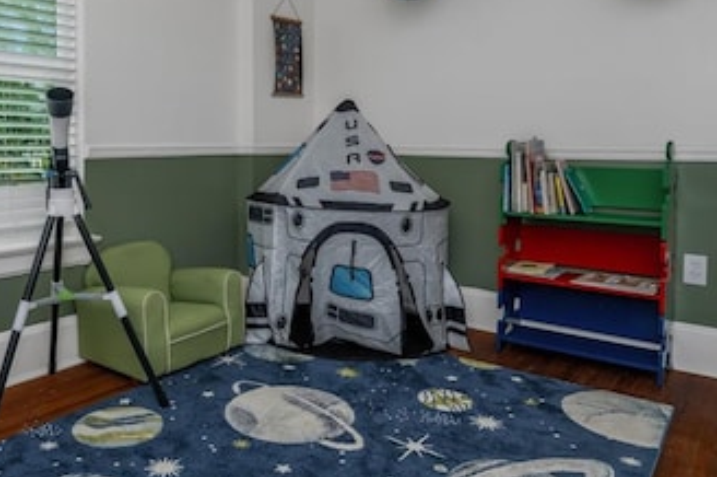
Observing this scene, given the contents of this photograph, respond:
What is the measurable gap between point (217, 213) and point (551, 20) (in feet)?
7.01

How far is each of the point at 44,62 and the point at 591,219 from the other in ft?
8.85

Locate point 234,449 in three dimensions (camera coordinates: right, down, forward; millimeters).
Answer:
(-440, 715, 2215)

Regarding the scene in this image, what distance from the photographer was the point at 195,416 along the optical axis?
7.94 ft

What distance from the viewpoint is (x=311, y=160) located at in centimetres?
330

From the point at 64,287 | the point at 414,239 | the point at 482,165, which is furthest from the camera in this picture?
the point at 482,165

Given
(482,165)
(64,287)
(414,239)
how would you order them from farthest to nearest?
(482,165) → (414,239) → (64,287)

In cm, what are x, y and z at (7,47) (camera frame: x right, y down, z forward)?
(-153, -83, 241)

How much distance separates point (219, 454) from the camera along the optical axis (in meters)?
2.17

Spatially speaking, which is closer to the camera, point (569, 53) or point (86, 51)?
point (86, 51)

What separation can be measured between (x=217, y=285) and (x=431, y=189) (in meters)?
1.33

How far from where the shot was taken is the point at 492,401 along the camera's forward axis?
9.27 feet

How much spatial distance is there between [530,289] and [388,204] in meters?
0.98

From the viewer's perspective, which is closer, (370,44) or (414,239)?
(414,239)

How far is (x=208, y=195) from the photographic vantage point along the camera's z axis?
11.8 feet

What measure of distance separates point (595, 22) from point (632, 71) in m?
0.31

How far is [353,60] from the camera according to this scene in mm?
4044

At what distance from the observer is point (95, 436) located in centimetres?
220

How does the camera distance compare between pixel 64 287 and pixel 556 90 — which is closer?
pixel 64 287

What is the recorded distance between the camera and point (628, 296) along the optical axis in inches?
129

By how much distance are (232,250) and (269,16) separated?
1.48m

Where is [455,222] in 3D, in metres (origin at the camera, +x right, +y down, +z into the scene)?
(0.54, -0.12, 3.90)

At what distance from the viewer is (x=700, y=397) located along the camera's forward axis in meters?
3.12
